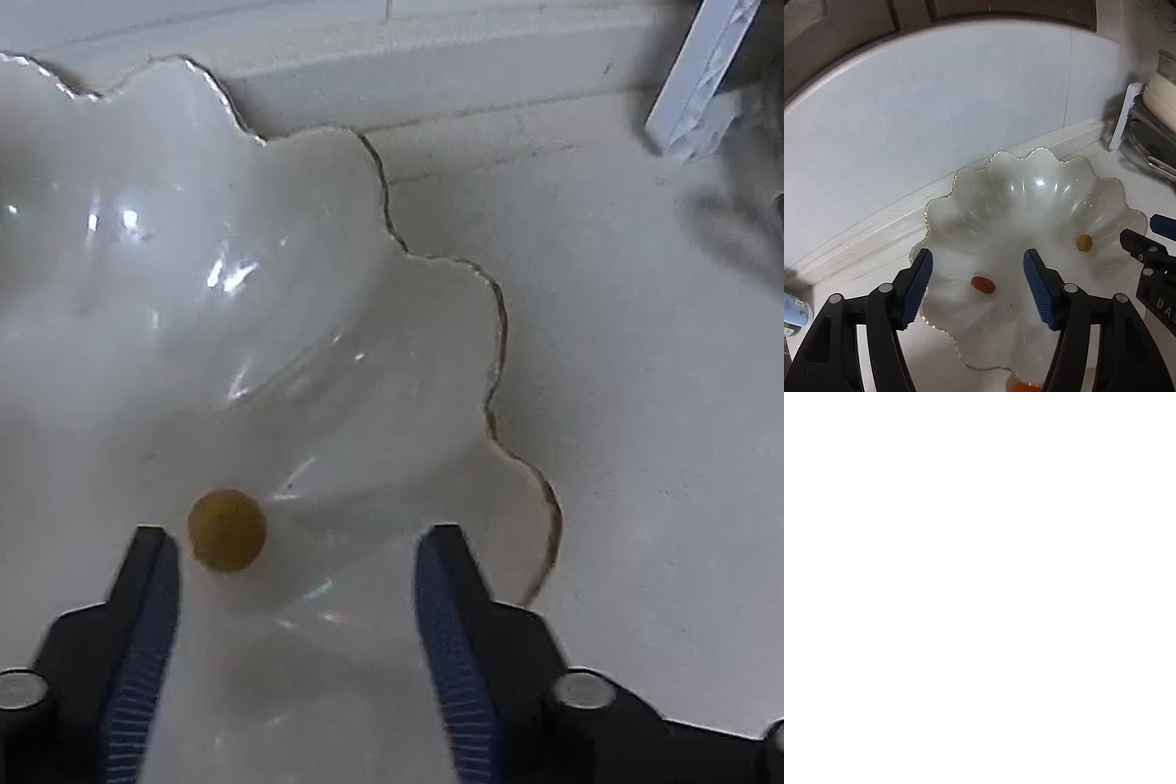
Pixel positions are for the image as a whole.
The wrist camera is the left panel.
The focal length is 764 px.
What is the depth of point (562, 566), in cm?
22.8
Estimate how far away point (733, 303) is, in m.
0.283
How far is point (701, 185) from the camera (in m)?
0.316
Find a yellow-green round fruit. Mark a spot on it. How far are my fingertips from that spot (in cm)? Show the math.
Where the fingertips would meet: pixel (304, 551), depth ≈ 12.9 cm
Yellow-green round fruit: pixel (226, 529), depth ≈ 20.9 cm
Forward = object depth − fingertip depth = 20.9 − 12.9 = 8.0 cm
Right of the fingertips ≈ -2.1 cm
Down from the fingertips ≈ 1.6 cm
Distance = √(forward² + right² + down²) = √(8.0² + (-2.1)² + 1.6²) = 8.4 cm
